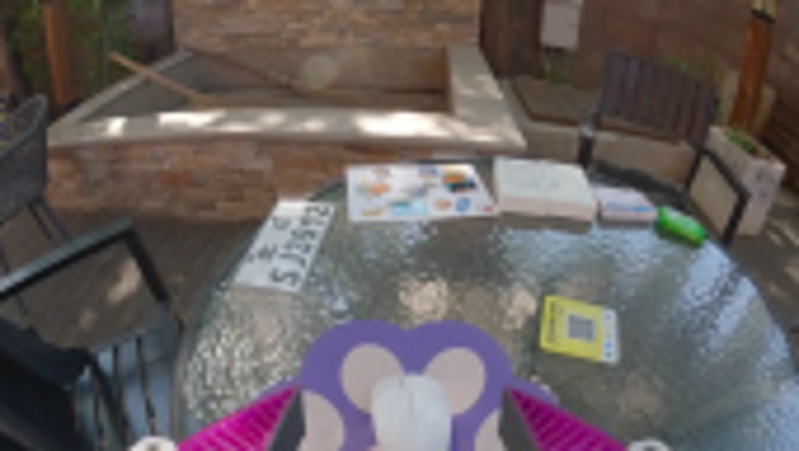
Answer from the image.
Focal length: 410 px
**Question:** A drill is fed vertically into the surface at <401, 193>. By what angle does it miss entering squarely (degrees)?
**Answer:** 1

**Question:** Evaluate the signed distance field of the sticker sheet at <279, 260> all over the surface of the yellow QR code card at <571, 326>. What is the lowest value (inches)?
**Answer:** 10.7

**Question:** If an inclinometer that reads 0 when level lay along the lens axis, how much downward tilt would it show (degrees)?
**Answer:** 36

